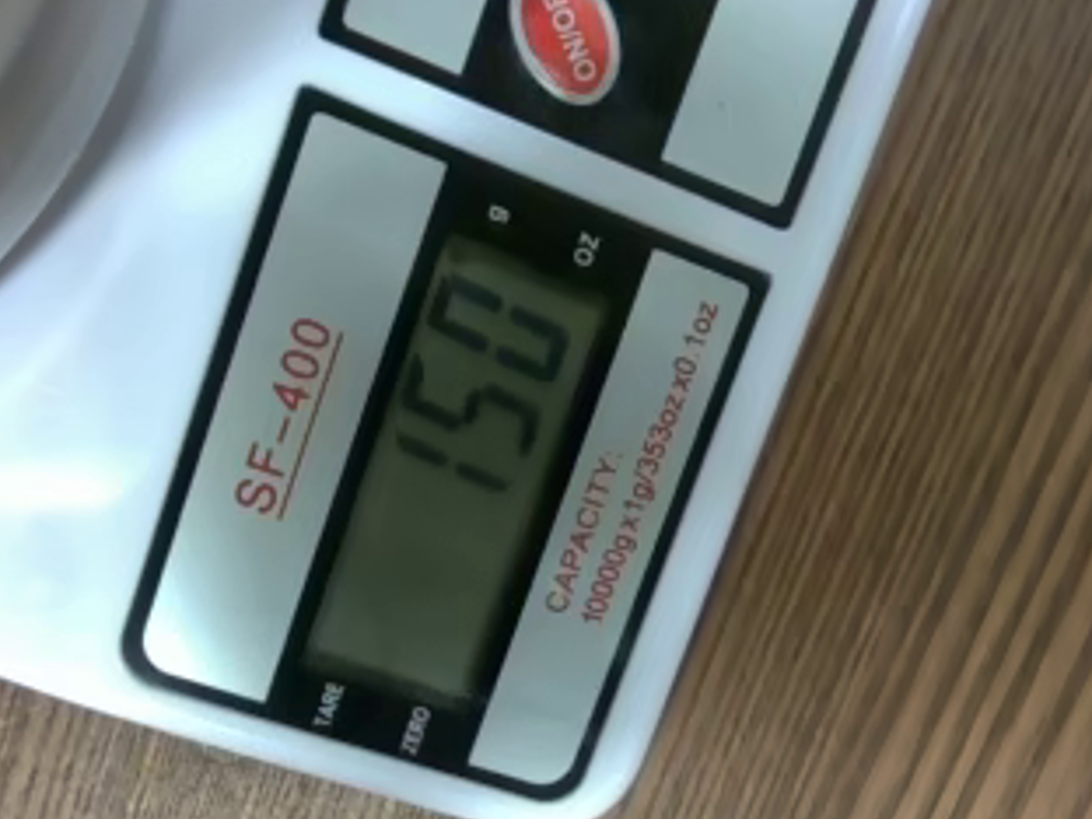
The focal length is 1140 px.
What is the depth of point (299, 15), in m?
0.119
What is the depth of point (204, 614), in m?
0.128
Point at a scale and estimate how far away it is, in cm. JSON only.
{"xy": [288, 477], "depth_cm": 12.7}
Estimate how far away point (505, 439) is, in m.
0.130
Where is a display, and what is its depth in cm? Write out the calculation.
Pixel: (453, 505)
Opposite edges: (390, 688), (530, 266)
Apparent span = sqrt((530 - 390)^2 + (688 - 266)^2) = 445 px
Real span ≈ 5.1 cm
Depth = focal length * real span / apparent span = 1140 * 5.1 / 445 = 13.1 cm
